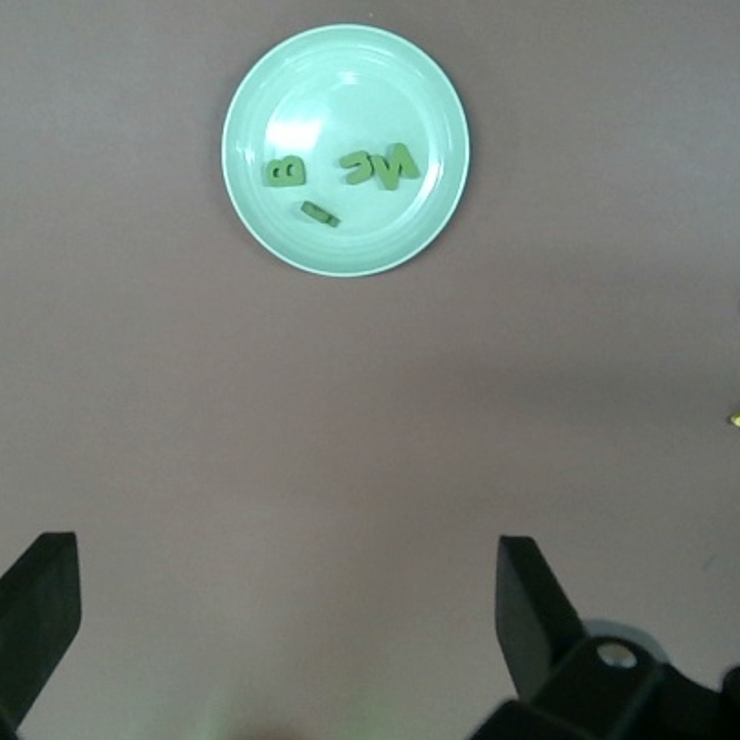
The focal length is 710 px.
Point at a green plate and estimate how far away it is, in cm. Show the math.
Location: (339, 90)
Opposite edges: (346, 26), (346, 275)
Apparent size = 275 - 26 = 249 px
Real size ≈ 19.8 cm
Distance = focal length · real size / apparent size = 710 · 19.8 / 249 = 56.5 cm
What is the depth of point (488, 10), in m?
0.569
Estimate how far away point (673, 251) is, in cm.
59.5
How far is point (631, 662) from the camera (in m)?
0.102
